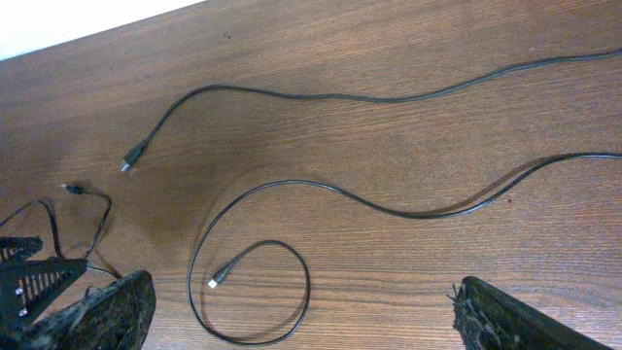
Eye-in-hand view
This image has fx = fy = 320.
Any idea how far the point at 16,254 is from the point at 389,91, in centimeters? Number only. 44.8
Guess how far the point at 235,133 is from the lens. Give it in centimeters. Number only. 38.6
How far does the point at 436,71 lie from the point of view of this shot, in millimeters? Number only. 334
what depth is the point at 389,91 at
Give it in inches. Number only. 13.5
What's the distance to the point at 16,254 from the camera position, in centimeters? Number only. 34.6
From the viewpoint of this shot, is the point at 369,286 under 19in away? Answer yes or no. Yes.
